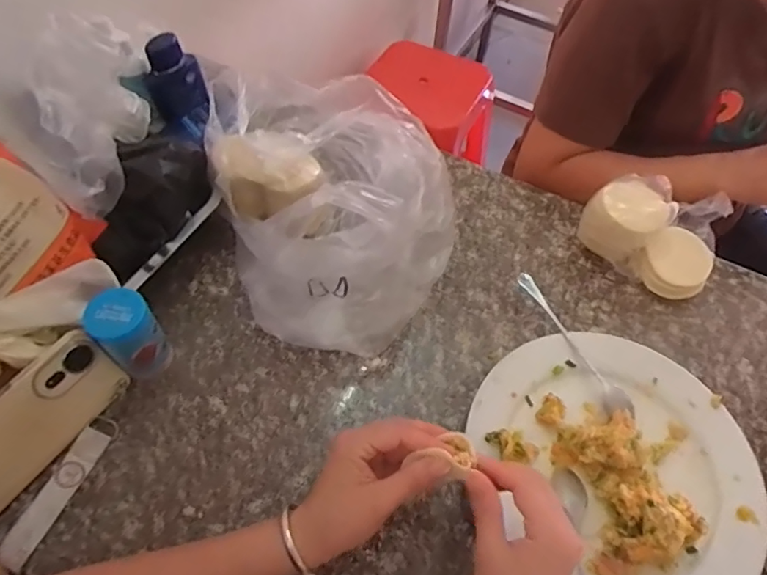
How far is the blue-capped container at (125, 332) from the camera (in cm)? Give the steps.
Opposite edges: (95, 295), (165, 367)
Actual size ≈ 9.1 cm
Size in pixels = √((165 − 95)² + (367 − 295)²) = 100 px
Focal length ≈ 530 px
Distance from the camera = focal length × actual size / size in pixels = 530 × 9.1 / 100 = 48.2 cm
